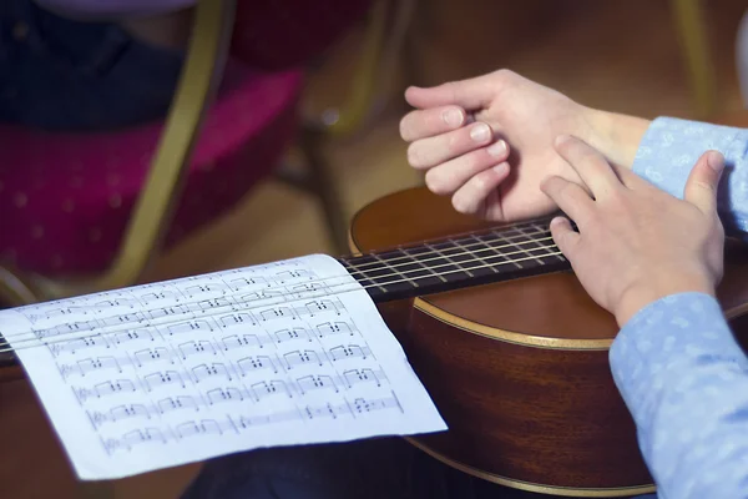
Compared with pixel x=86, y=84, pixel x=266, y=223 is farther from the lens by 61.0 cm.
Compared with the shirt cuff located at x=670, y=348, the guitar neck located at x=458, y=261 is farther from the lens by 16.4 cm.
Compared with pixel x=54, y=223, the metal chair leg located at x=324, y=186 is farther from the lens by 37.7 cm.
